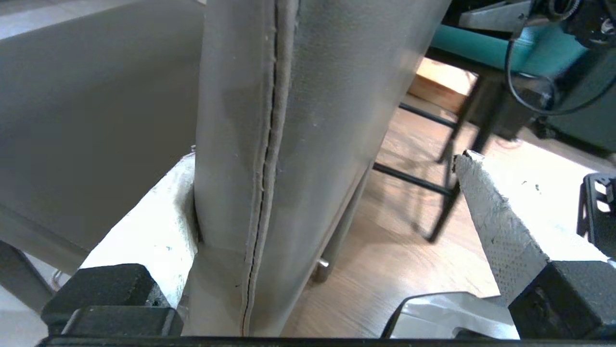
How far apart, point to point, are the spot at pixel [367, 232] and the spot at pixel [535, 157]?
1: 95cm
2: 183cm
1
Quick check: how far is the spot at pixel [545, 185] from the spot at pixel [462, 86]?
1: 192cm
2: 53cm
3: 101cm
2
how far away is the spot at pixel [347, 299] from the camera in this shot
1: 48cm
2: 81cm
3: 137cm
2
